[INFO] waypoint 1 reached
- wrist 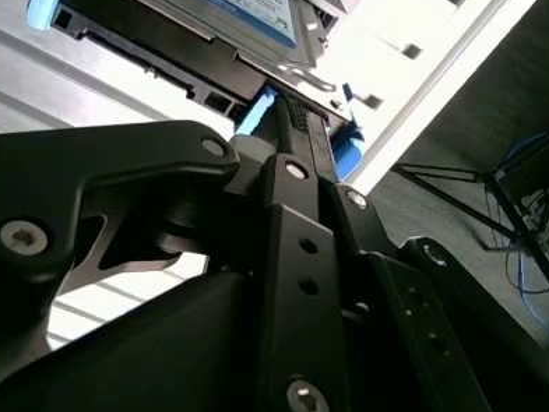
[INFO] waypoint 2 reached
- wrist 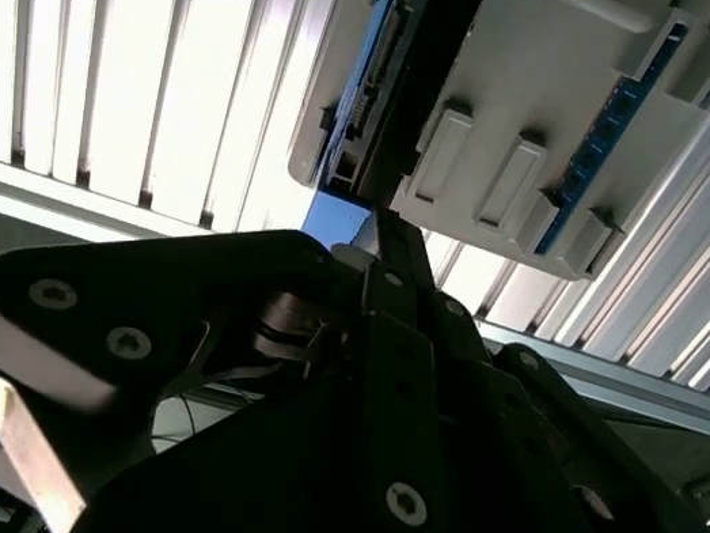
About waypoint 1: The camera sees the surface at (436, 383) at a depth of 3.0 inches.
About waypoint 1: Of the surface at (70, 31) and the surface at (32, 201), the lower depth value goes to the surface at (32, 201).
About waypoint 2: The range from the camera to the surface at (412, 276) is 5.3 inches.
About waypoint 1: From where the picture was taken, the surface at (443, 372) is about 3.1 inches away.
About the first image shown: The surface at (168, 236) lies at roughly 4.3 inches from the camera.
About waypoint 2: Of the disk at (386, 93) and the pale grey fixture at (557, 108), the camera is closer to the disk.
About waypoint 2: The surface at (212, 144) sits 12.7 inches from the camera.
